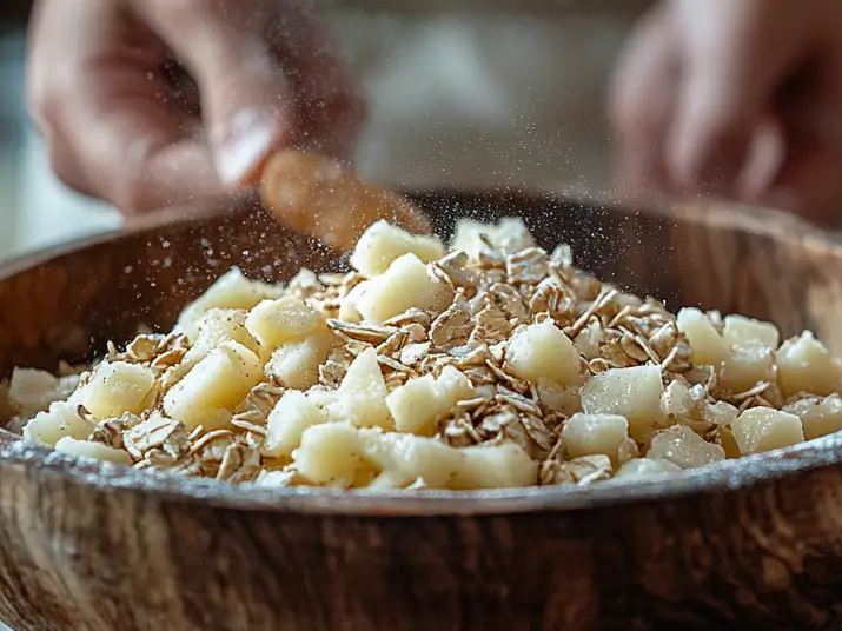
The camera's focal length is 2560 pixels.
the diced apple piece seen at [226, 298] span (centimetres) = 3
